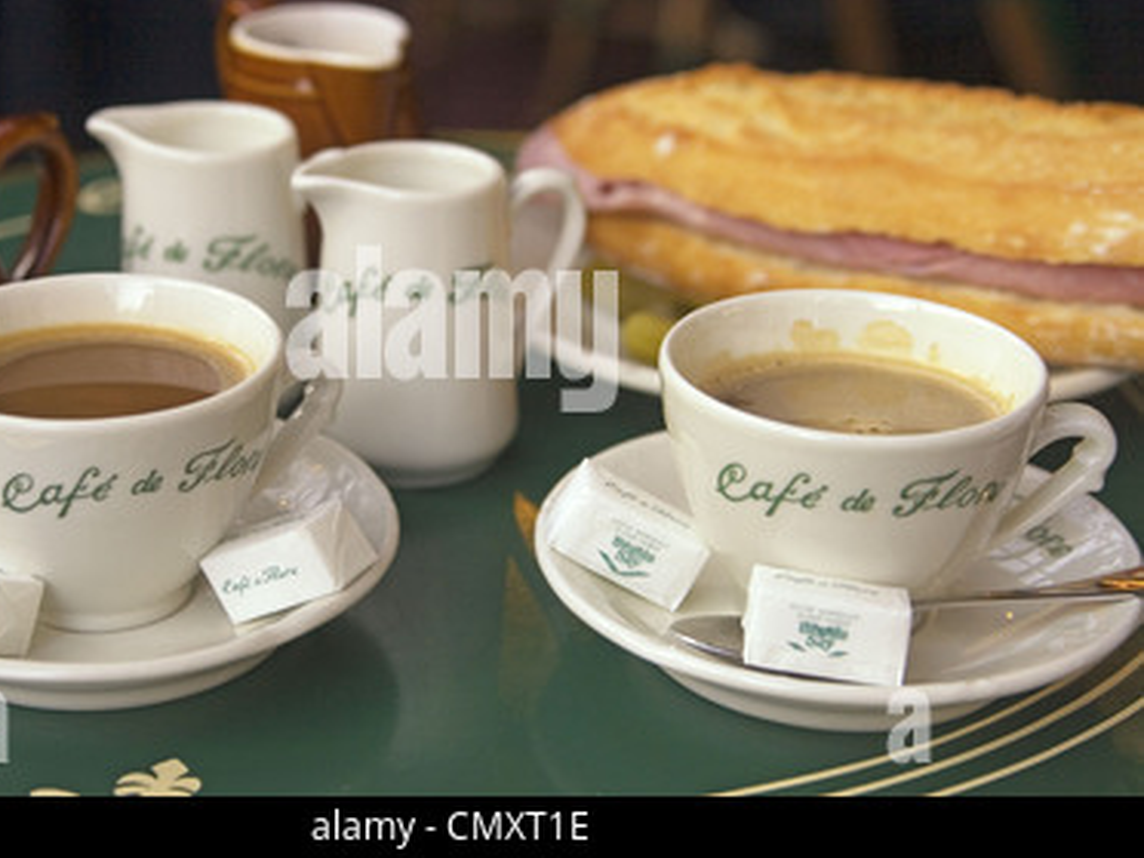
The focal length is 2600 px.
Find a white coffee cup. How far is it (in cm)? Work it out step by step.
Location: (868, 472)
Opposite edges: (668, 425), (1108, 465)
Size in pixels = √((1108 - 668)² + (465 - 425)²) = 442 px
True size ≈ 10.7 cm
Distance = focal length · true size / size in pixels = 2600 · 10.7 / 442 = 62.9 cm
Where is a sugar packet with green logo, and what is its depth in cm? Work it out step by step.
Location: (825, 625)
Opposite edges: (745, 610), (908, 641)
Size in pixels = √((908 - 745)² + (641 - 610)²) = 166 px
True size ≈ 3.9 cm
Distance = focal length · true size / size in pixels = 2600 · 3.9 / 166 = 61.1 cm
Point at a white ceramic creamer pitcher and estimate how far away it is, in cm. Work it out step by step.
Location: (425, 299)
Opposite edges: (425, 143), (425, 484)
Size in pixels = 484 - 143 = 341 px
True size ≈ 9.7 cm
Distance = focal length · true size / size in pixels = 2600 · 9.7 / 341 = 74.0 cm
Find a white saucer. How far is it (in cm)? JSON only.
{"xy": [118, 653], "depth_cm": 63.5}
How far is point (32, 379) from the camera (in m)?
0.66
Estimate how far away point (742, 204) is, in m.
0.85
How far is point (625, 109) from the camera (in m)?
0.92
